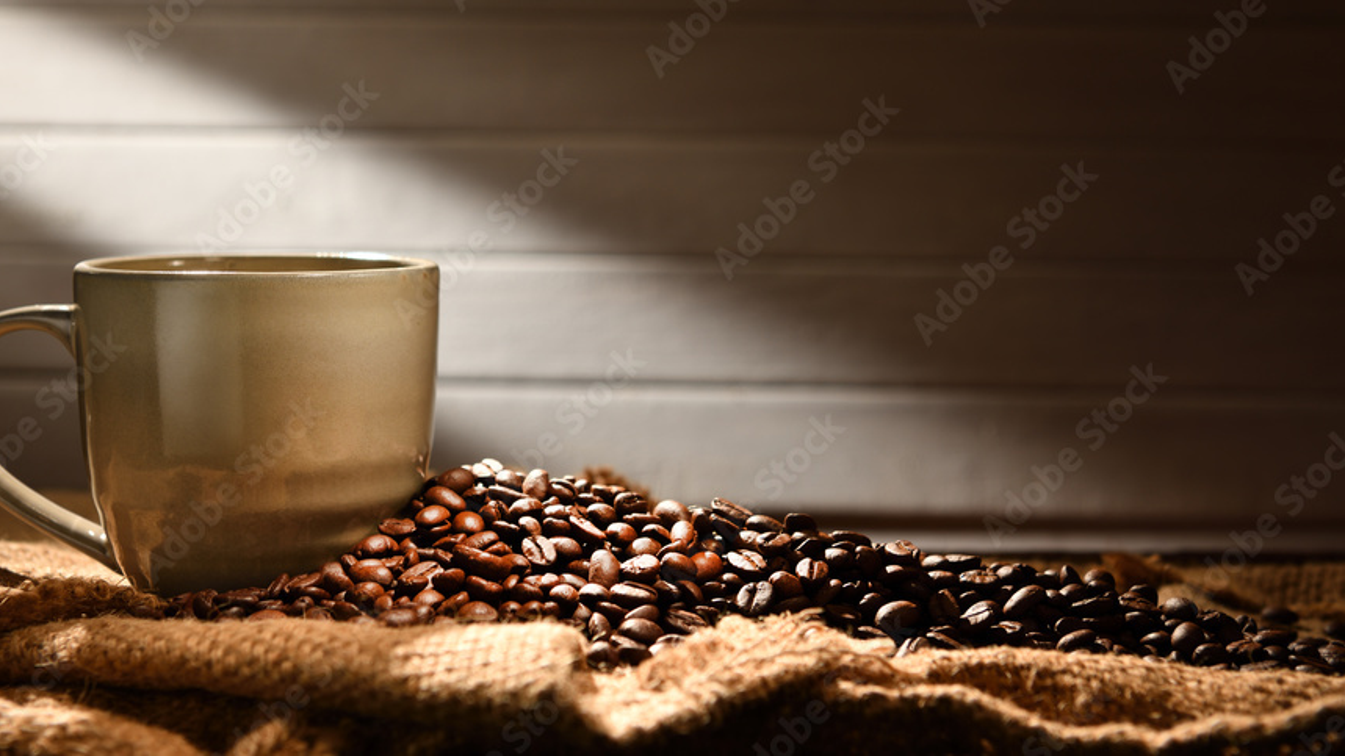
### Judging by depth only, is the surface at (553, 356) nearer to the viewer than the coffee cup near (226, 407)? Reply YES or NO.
NO

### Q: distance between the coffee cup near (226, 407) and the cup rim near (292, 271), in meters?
My estimate is 0.066m.

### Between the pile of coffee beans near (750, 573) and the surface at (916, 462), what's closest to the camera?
The nearer one is the pile of coffee beans near (750, 573).

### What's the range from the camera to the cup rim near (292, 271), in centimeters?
Roughly 43.9cm.

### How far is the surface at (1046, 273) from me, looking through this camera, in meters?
It's about 0.603m away.

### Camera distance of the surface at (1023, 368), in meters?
It's 0.605m away.

